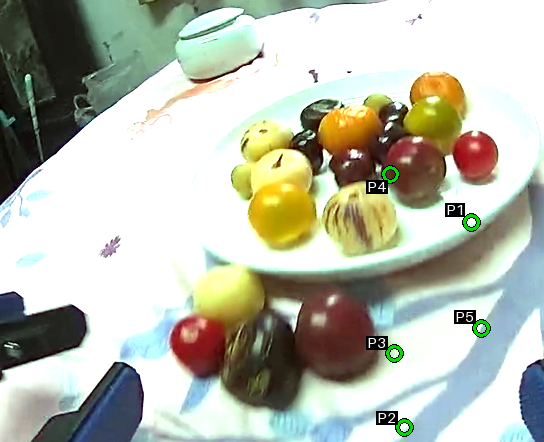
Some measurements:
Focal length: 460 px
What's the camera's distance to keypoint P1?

0.211m

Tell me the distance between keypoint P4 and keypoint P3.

0.115m

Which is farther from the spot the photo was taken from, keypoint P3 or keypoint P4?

keypoint P4

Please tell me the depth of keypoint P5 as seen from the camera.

0.199m

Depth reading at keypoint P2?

0.175m

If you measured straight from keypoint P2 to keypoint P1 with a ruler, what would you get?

0.105m

